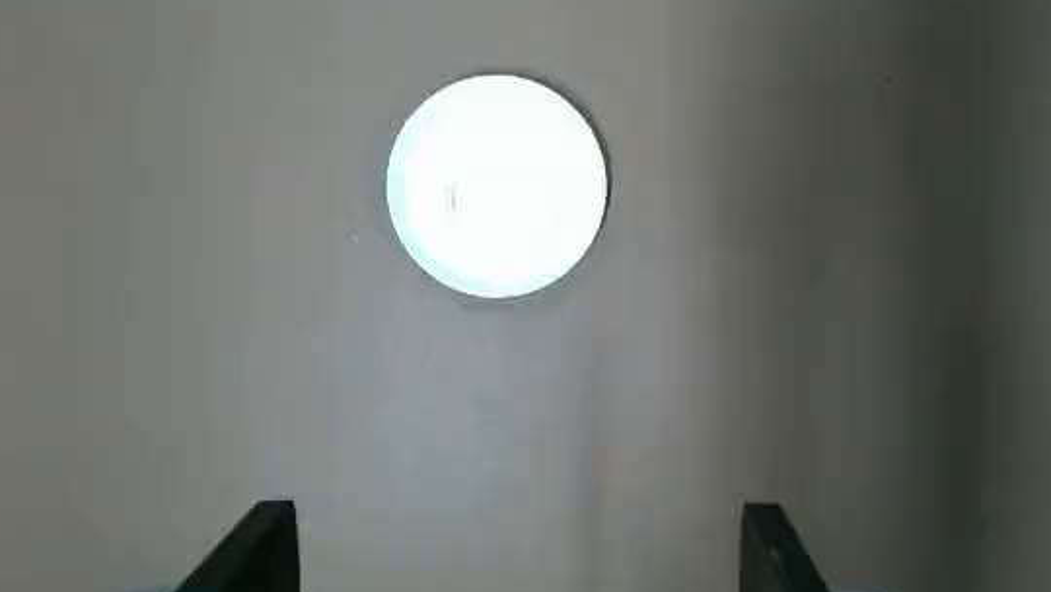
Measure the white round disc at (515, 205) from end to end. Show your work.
Actual span: about 18.5 cm
Opposite edges: (418, 108), (574, 264)
Span in the image = sqrt((574 - 418)^2 + (264 - 108)^2) = 221 px
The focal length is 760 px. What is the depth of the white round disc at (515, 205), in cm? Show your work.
Distance = focal length * actual span / span in the image = 760 * 18.5 / 221 = 63.6 cm
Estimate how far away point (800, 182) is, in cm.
64.2
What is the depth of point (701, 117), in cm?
64.0
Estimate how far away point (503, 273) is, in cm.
65.0
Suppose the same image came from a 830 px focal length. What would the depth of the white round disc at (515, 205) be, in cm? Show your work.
Distance = focal length * actual span / span in the image = 830 * 18.5 / 221 = 69.5 cm
